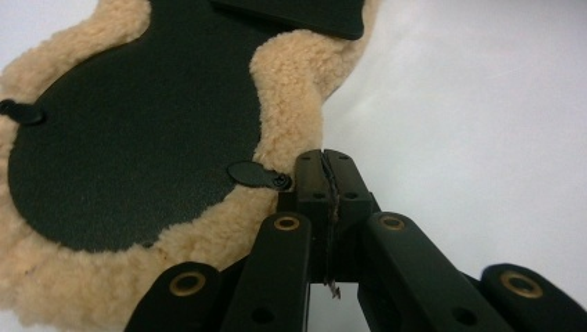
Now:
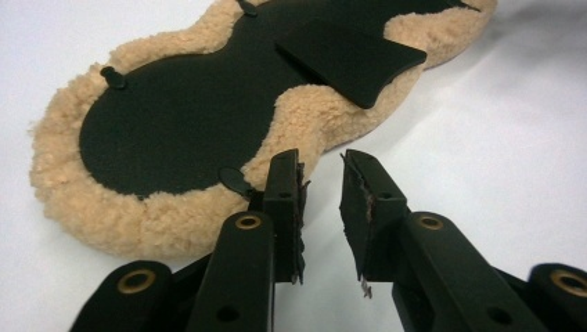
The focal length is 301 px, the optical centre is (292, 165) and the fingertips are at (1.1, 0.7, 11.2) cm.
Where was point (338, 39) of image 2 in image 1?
out of view
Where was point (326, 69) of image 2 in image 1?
[289, 10]
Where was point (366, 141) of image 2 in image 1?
[353, 81]
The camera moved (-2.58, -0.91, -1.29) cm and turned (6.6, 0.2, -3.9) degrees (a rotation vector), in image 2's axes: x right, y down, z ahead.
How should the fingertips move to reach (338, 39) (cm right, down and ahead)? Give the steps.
Match in image 1: out of view, so can't triangulate
Estimated depth ~ 16.0 cm
Right of the camera = (x - centre x) * depth / focal length = (338 - 292) * 16.0 / 301 = 2.4 cm
Down from the camera = (y - centre y) * depth / focal length = (39 - 165) * 16.0 / 301 = -6.7 cm
Offset = (right, down, depth) - fingertips = (2.4, -6.7, 16.0) - (1.1, 0.7, 11.2) = (1.3, -7.4, 4.8) cm
Would closing now pinch that exact spot? no
